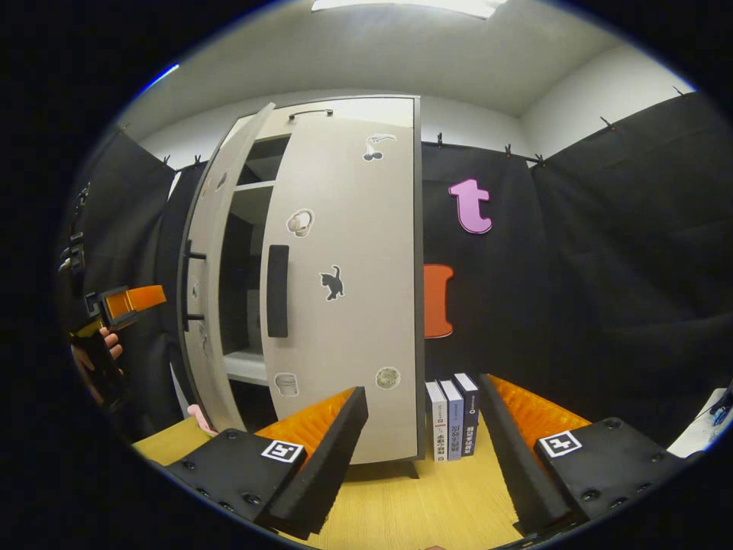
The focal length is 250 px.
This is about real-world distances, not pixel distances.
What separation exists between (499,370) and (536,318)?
327mm

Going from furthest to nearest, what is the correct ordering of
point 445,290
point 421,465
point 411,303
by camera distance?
point 445,290
point 421,465
point 411,303

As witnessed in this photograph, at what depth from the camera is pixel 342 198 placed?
0.473m

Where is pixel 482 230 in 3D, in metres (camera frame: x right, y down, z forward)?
(0.528, -0.240, 1.013)

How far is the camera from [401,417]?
0.431 metres

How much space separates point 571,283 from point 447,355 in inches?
26.70

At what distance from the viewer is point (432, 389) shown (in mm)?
641

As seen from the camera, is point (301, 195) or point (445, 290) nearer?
point (301, 195)

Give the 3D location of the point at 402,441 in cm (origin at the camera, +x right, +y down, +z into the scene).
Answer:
(5.9, 42.8, 43.1)

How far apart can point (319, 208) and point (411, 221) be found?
18.6 cm

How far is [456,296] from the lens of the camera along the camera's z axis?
98.9cm

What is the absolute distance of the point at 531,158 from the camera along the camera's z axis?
1010mm

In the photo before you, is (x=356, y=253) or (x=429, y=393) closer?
(x=356, y=253)

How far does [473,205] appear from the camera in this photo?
1.034 meters

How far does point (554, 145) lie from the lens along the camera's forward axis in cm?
118.4

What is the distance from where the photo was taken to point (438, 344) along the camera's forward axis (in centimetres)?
97.1

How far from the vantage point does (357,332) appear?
1.443ft

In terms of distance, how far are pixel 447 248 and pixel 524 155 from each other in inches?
34.26

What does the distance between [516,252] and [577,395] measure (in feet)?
2.758

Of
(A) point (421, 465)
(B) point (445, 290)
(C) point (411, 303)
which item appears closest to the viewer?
(C) point (411, 303)

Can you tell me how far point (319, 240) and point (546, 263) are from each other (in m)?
1.061

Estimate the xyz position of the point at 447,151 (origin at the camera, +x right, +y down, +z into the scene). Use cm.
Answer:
(39.9, -75.9, 110.1)

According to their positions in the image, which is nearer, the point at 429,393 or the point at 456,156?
the point at 429,393
